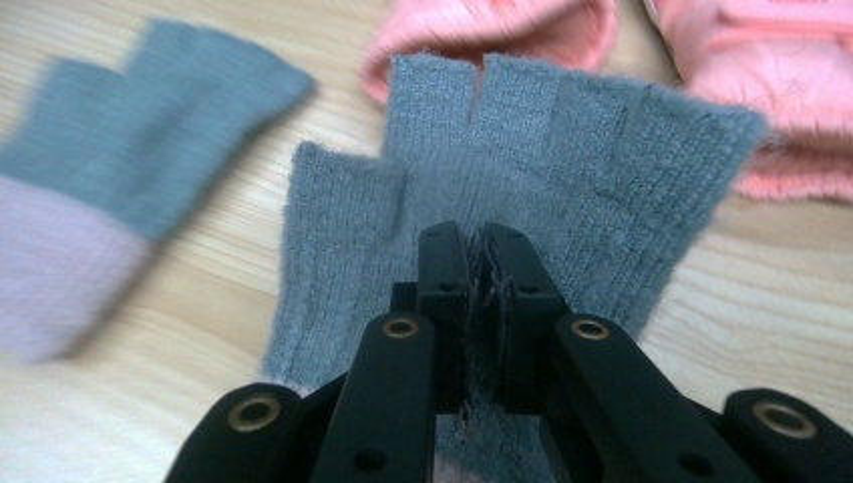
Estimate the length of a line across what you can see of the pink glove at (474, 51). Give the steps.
True span: about 9.3 cm
Endpoints: (369, 51), (608, 51)
Apparent span = 608 - 369 = 239 px
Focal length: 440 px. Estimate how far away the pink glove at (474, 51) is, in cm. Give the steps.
Distance = focal length * true span / apparent span = 440 * 9.3 / 239 = 17.1 cm
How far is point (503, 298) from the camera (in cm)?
7.9
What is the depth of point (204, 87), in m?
0.19
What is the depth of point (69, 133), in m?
0.18
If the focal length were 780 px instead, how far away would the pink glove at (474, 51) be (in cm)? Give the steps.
Distance = focal length * true span / apparent span = 780 * 9.3 / 239 = 30.4 cm
